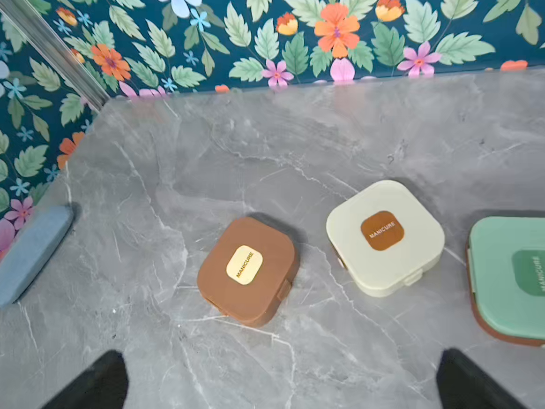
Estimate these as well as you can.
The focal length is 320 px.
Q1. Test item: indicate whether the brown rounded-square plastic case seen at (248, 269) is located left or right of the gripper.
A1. left

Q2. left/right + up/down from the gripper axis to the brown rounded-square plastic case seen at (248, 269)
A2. left 2.5 centimeters; down 16.0 centimeters

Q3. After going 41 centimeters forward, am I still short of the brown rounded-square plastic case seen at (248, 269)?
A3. no

